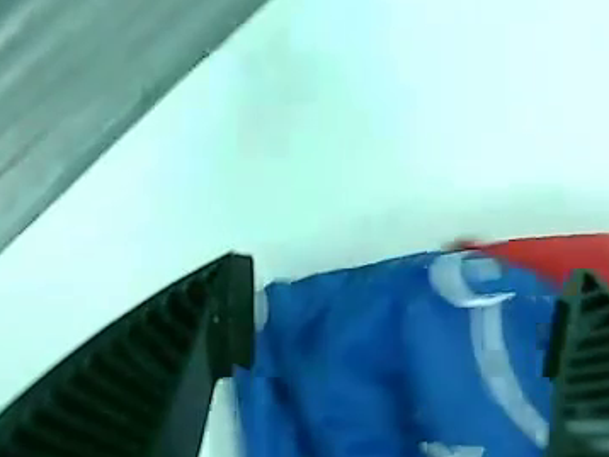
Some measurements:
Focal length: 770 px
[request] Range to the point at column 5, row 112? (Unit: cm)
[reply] 47.5 cm
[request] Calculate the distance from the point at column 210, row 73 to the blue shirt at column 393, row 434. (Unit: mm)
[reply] 209 mm
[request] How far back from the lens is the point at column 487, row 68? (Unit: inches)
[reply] 14.6 in
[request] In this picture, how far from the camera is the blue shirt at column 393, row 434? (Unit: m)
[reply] 0.322 m
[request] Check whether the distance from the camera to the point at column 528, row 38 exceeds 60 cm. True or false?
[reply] False
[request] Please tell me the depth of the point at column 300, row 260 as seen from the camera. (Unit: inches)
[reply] 14.3 in
